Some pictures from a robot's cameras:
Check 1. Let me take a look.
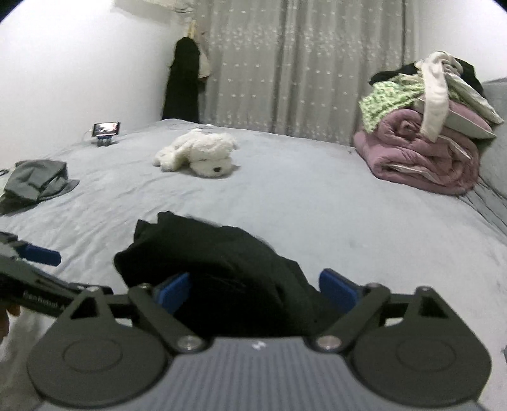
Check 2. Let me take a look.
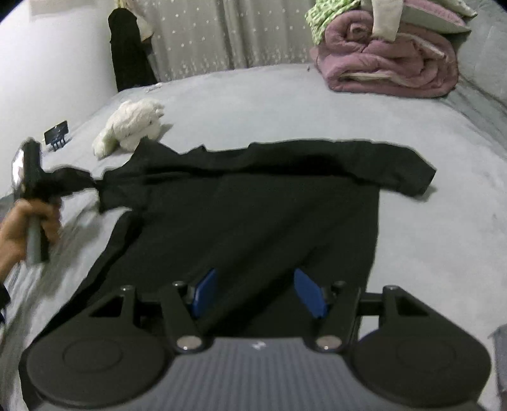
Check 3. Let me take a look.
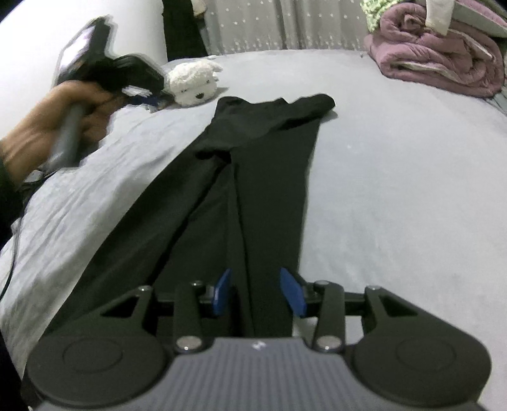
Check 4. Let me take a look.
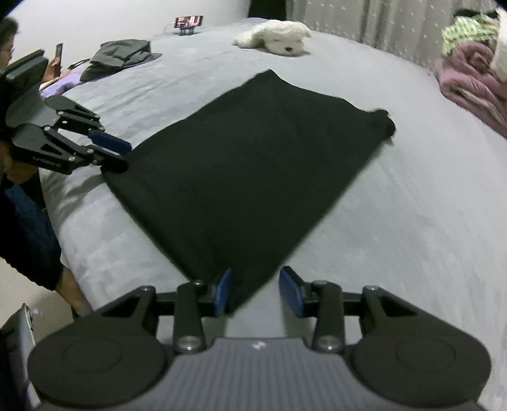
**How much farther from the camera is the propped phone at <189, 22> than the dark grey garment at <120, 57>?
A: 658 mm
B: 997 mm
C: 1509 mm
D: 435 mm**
D

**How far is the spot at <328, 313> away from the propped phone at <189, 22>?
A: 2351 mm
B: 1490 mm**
B

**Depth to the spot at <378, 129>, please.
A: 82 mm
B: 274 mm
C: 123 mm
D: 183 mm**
B

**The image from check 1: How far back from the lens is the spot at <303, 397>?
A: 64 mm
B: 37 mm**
B

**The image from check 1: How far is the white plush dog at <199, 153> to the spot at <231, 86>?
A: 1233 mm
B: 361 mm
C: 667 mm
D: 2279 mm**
D

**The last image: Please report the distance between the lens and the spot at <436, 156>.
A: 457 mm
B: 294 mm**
B

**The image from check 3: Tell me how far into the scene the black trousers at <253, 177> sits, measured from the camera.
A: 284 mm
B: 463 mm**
A

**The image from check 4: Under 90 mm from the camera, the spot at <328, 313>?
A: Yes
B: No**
A

